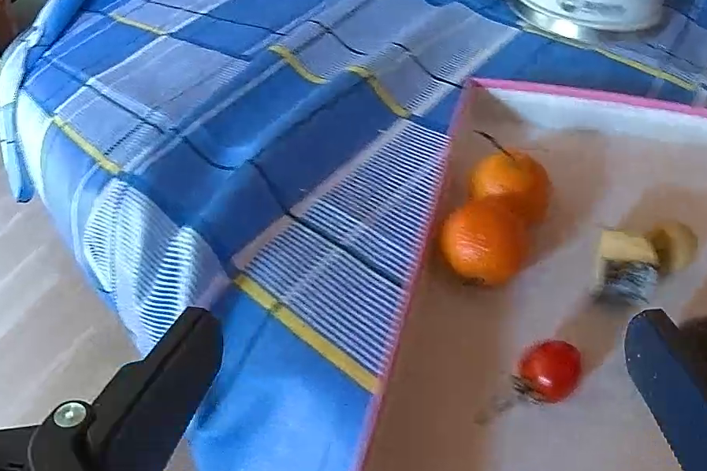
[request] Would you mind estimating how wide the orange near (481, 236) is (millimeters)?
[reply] about 39 mm
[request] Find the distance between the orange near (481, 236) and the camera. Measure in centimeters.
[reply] about 20.2 cm
